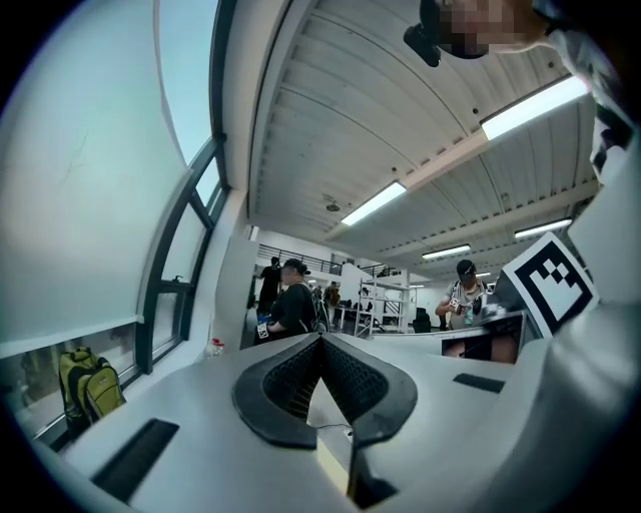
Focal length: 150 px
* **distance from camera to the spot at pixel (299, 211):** 3.00 metres.
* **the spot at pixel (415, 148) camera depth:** 1.28 metres.
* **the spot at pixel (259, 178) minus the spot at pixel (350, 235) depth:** -1.57 metres.
